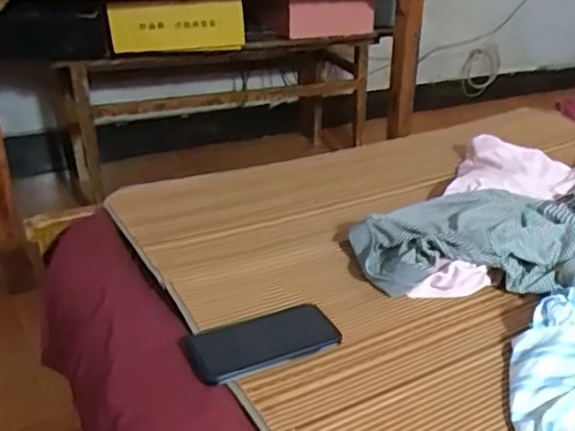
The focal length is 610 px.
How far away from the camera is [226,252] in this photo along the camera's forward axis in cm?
84.3

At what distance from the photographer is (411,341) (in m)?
0.69

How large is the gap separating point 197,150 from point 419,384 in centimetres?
180.8

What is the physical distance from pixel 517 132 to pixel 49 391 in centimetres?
121.8

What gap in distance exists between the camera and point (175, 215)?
0.93 metres

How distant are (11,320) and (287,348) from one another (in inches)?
44.27

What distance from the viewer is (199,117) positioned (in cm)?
233.8

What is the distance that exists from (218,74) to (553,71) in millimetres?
1471

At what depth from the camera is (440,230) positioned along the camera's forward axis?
782 mm

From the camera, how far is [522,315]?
2.394 ft

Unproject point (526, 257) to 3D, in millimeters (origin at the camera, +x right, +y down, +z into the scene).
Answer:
(321, 56, 778)

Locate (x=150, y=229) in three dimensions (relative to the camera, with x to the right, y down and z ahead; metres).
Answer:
(-0.187, 0.020, 0.887)

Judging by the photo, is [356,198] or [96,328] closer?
[96,328]

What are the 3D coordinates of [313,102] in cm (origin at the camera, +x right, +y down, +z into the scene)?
(10.2, -42.4, 231.5)

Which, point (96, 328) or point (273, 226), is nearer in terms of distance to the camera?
point (96, 328)

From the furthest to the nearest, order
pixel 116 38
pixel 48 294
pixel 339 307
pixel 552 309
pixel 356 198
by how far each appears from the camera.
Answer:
pixel 116 38 → pixel 356 198 → pixel 48 294 → pixel 339 307 → pixel 552 309

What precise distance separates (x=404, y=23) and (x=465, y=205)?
86.7cm

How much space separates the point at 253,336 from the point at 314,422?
5.59 inches

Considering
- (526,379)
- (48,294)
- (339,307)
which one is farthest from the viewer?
(48,294)

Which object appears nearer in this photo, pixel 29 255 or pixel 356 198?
pixel 356 198

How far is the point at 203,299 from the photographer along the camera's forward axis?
763mm

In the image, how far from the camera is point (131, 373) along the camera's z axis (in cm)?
67.3

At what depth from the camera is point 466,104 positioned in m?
2.67
